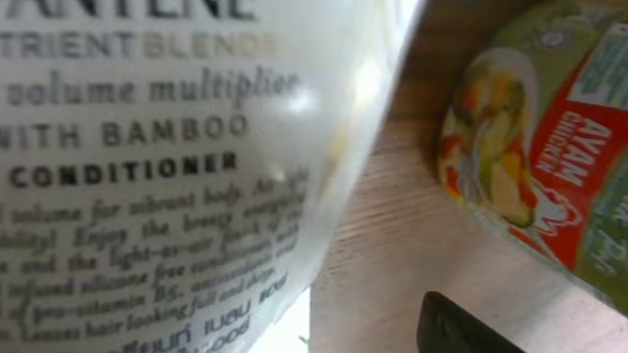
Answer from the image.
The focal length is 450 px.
What's the range from the camera to the spot at (491, 213)?
=> ~123 mm
If I'm looking through this camera, how far away is the spot at (496, 297)?
=> ~209 mm
what is distance of the spot at (562, 158) to the camera
=> ~101 mm
distance from camera to the spot at (526, 158)?
=> ~107 mm
Could you estimate how far the spot at (598, 39) is from the camera?
=> ~105 mm
